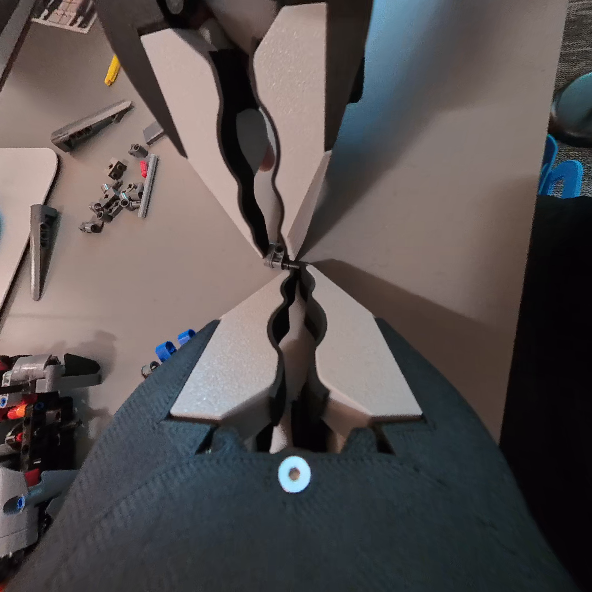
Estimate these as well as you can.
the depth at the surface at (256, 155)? 5.7 inches
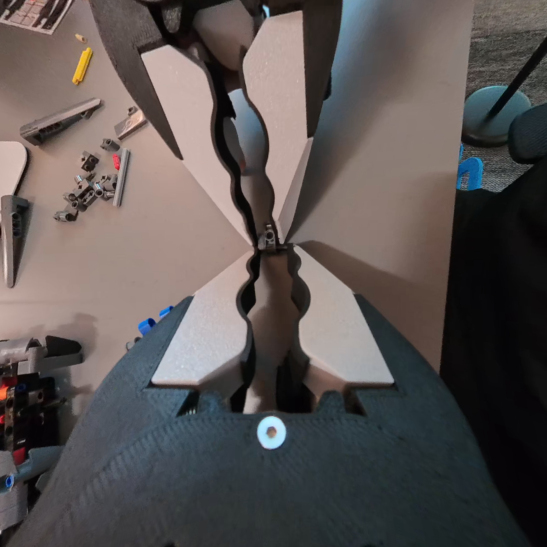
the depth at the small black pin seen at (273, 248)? 5.9 inches
